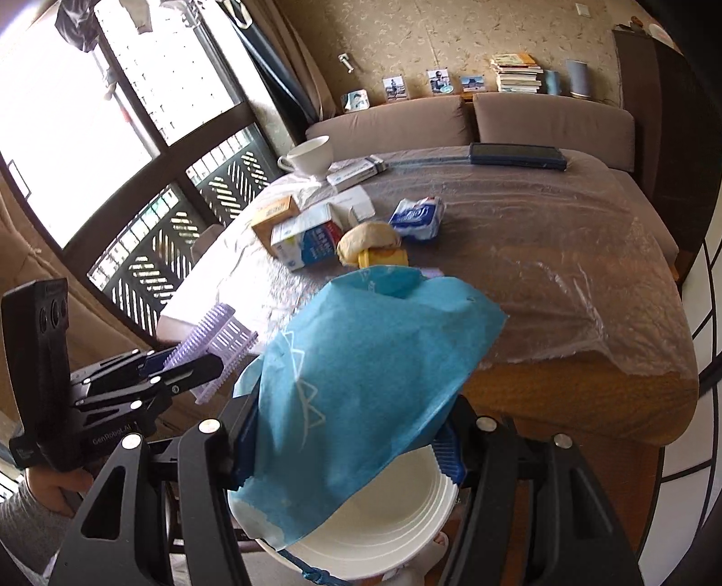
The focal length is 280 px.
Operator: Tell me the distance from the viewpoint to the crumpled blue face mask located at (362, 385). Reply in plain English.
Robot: The range from the camera to the crumpled blue face mask located at (362, 385) is 7.1 cm.
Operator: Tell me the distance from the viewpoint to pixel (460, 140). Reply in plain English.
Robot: The range from the camera to pixel (460, 140) is 123.2 cm.
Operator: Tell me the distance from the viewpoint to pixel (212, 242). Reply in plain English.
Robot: The range from the camera to pixel (212, 242) is 118.1 cm.
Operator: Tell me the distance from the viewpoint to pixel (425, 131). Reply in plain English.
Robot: The range from the camera to pixel (425, 131) is 126.5 cm.
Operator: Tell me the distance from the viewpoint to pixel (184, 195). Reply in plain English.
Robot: The range from the camera to pixel (184, 195) is 110.6 cm.
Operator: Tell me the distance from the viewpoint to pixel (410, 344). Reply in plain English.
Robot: The range from the camera to pixel (410, 344) is 7.3 cm.
